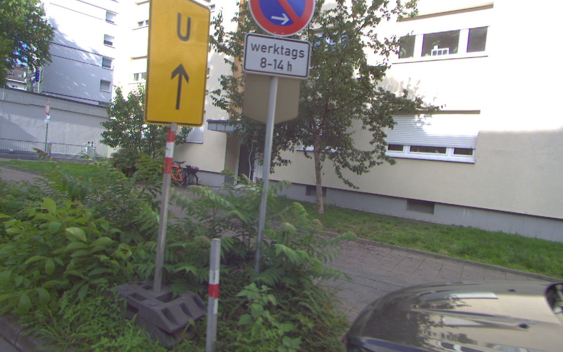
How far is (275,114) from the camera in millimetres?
3124

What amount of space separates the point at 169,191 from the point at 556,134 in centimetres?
1136

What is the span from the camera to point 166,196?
11112 millimetres

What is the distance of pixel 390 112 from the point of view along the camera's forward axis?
6950 millimetres

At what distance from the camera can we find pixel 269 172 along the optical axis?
1325cm

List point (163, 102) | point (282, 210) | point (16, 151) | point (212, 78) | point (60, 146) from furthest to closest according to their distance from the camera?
point (60, 146) → point (16, 151) → point (282, 210) → point (212, 78) → point (163, 102)

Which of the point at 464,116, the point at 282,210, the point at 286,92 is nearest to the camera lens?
the point at 286,92

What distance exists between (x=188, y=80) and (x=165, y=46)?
0.29 m

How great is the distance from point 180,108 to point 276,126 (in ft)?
3.60

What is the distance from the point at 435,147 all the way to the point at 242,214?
6176 mm

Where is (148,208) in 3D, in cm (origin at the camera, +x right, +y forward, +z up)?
(-333, 857, -78)

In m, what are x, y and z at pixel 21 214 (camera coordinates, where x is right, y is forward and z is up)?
(-3.73, 4.86, -0.53)

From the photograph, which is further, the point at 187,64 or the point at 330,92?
the point at 330,92

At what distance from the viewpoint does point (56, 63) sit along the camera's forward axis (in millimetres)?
39837

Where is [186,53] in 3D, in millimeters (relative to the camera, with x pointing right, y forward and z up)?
(-678, 2475, 835)

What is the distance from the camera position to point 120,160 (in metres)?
13.6

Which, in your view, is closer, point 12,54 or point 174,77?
point 174,77

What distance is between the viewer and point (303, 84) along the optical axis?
311 cm

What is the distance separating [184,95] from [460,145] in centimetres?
939

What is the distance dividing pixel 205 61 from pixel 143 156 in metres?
12.3

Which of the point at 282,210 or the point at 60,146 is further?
the point at 60,146

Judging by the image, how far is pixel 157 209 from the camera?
863 cm

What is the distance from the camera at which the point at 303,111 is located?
315 cm
